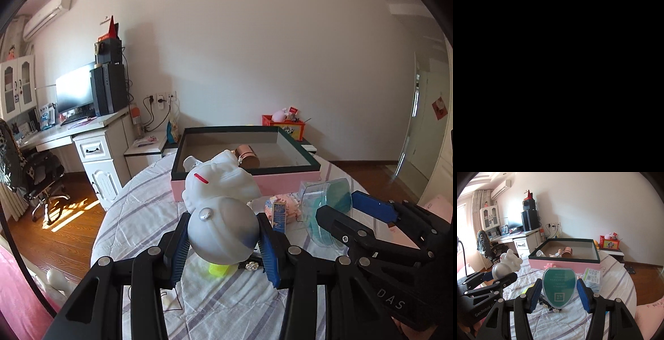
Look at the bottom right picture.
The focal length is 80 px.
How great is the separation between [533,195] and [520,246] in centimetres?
109.4

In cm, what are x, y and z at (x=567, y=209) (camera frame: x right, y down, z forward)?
(15.6, -90.3, 118.1)

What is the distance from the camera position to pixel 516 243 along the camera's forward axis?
1.186m

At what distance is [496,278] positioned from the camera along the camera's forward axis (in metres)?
0.110

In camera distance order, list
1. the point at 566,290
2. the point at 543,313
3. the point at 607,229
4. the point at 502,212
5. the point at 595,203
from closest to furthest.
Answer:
1. the point at 566,290
2. the point at 543,313
3. the point at 595,203
4. the point at 607,229
5. the point at 502,212

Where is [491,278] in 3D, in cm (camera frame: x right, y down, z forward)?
(-14.2, 3.7, 12.0)

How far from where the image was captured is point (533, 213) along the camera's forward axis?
3.887 ft

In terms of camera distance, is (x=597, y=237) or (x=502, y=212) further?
(x=502, y=212)

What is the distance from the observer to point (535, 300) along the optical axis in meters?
0.080

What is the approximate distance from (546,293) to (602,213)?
1.476 metres

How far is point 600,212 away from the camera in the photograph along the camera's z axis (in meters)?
1.037

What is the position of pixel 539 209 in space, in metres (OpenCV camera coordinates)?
(-0.384, -1.000, 1.302)

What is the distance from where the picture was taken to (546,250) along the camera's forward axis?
0.461m

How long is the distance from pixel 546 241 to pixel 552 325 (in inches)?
16.92

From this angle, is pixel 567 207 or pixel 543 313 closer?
pixel 543 313

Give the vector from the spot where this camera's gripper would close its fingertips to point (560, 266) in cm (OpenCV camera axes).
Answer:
(0.3, -1.4, 16.1)

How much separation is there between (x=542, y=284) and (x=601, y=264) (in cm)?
28.8

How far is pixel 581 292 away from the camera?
0.091 meters

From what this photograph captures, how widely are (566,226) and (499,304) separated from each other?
4.851 feet

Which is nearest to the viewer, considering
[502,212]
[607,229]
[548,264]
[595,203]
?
[548,264]

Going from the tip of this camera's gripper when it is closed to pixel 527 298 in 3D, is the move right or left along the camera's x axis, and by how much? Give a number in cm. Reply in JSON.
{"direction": "left", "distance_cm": 3.3}

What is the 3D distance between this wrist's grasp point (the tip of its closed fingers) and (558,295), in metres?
0.023

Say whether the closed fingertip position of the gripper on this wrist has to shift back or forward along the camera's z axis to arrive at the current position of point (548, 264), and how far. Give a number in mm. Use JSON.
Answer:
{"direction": "forward", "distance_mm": 152}

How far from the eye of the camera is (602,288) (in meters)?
0.208

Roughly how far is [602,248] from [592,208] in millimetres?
714

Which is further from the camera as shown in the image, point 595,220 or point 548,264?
point 595,220

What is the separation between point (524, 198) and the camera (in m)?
1.003
